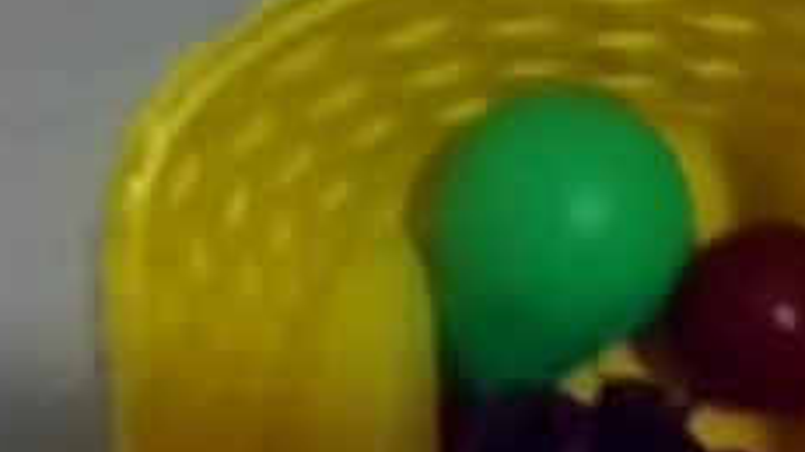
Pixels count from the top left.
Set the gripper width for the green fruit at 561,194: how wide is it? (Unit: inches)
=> 2.7 inches
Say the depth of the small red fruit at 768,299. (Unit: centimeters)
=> 33.4 centimeters
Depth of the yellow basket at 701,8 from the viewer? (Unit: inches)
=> 13.1 inches
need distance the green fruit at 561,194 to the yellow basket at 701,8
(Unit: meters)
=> 0.057 meters
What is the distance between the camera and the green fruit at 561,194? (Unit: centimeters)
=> 33.4 centimeters
